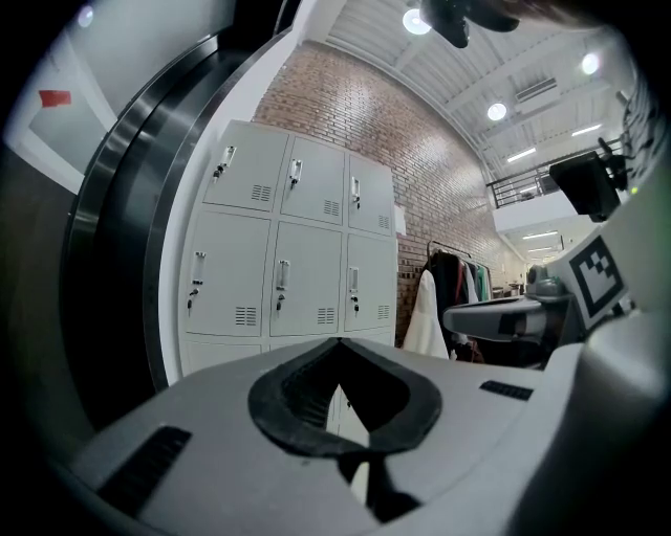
Find the depth of the spot at <327, 331>. Give it in centimetres.
Answer: 58.9
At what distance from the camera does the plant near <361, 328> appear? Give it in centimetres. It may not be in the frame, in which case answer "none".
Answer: none
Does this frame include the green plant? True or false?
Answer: false
Can you see the lockers? True or false?
Answer: true
